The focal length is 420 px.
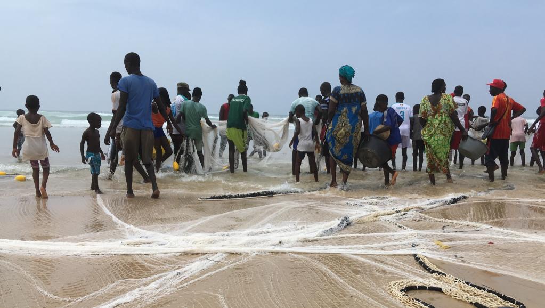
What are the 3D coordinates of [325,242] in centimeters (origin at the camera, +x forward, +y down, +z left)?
(361, 75, -45)

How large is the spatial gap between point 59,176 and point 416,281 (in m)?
7.52

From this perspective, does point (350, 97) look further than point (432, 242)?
Yes

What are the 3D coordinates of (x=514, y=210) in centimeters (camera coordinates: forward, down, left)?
(504, 67, -288)

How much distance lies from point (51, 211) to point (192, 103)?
13.5ft

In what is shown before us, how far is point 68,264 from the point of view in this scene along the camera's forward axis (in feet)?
10.1

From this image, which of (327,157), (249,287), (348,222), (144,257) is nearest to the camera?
(249,287)

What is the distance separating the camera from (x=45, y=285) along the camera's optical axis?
273 centimetres

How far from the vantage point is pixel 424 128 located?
7.00m

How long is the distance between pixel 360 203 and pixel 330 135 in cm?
164

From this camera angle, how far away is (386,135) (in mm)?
6914

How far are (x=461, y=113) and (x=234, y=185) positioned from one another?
15.6ft

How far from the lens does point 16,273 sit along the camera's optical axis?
2.93 m

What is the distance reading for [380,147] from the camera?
652cm

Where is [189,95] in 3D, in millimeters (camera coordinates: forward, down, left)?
(9469, -1302, 1843)

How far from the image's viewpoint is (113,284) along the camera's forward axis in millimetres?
2721

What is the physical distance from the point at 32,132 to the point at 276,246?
4237 millimetres

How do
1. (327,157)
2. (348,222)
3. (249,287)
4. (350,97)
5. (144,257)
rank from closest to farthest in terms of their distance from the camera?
(249,287) → (144,257) → (348,222) → (350,97) → (327,157)

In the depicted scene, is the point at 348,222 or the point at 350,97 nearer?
the point at 348,222

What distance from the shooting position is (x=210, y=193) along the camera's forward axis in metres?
6.49

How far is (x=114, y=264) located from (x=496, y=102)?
682 cm

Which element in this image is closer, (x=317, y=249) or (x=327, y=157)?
(x=317, y=249)

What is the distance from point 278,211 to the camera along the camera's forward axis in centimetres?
484
